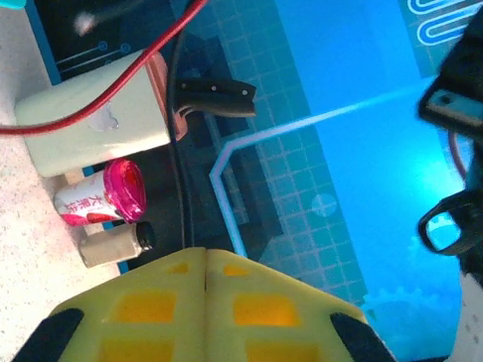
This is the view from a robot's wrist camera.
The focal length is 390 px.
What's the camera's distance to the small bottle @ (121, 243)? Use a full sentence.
The small bottle @ (121, 243) is at a depth of 22.4 in.
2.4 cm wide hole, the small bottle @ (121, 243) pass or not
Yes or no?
no
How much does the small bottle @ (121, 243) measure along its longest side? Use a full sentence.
The maximum extent of the small bottle @ (121, 243) is roughly 4.5 in.
